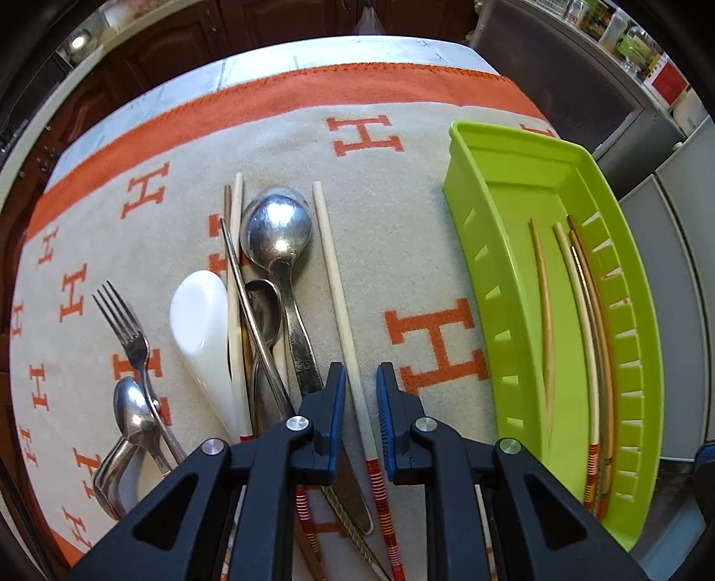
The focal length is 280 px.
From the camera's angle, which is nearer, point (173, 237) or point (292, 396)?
point (292, 396)

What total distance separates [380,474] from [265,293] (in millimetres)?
103

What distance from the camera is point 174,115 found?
17.9 cm

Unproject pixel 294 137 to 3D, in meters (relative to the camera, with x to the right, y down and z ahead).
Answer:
(-0.043, -0.115, 0.163)

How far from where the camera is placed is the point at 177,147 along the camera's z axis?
0.17 m

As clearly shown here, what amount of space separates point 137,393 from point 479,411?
19.1 cm

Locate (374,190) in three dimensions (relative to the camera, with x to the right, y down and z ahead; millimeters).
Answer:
(11, -67, 153)

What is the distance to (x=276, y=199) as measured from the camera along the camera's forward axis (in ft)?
0.46

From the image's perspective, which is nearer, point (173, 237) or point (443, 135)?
point (173, 237)

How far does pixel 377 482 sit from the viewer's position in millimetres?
112

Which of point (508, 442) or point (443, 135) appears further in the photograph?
point (443, 135)

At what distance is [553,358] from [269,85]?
307mm

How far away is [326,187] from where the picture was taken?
0.501 feet

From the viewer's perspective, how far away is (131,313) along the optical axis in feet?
0.42

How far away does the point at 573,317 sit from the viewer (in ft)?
0.44

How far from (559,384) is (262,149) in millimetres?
243

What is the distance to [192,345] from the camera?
112mm

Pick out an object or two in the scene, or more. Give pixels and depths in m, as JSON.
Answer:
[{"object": "large steel spoon", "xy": [277, 227], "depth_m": 0.133}, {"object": "single pale chopstick", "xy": [333, 276], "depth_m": 0.136}, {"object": "lime green tray", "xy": [501, 187], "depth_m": 0.155}, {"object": "white ceramic spoon", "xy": [197, 321], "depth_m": 0.117}, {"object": "fork", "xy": [123, 326], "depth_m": 0.125}, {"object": "small spoon", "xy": [132, 409], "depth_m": 0.112}]
